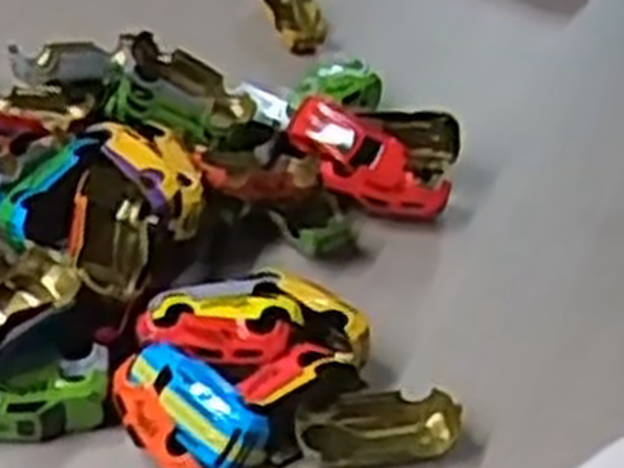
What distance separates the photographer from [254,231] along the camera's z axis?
558 millimetres

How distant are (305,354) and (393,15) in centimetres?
30.0

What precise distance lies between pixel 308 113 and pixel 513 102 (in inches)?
8.89

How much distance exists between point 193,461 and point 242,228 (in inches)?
5.55

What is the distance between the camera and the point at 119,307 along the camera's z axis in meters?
0.481

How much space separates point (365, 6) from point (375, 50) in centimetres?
3.9

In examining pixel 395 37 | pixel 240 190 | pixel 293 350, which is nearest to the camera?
pixel 293 350

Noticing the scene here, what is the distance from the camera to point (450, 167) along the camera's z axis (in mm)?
573

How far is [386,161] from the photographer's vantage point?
55.3 centimetres

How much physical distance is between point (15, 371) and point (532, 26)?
37.8 centimetres

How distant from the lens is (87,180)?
0.529 meters

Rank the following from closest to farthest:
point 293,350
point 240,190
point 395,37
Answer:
point 293,350 < point 240,190 < point 395,37

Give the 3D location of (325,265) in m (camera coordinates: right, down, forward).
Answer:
(0.006, 0.014, 0.550)

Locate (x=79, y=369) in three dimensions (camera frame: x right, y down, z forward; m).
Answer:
(-0.090, 0.052, 0.467)

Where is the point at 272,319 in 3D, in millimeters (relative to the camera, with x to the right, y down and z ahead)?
(-16, 35, 489)

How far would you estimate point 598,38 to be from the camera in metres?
0.715

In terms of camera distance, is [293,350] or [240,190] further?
[240,190]

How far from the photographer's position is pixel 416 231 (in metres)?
0.565

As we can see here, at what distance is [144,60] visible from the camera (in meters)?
0.572

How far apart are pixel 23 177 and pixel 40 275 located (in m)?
0.056

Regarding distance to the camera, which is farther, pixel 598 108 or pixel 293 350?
pixel 598 108

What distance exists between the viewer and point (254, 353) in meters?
0.482
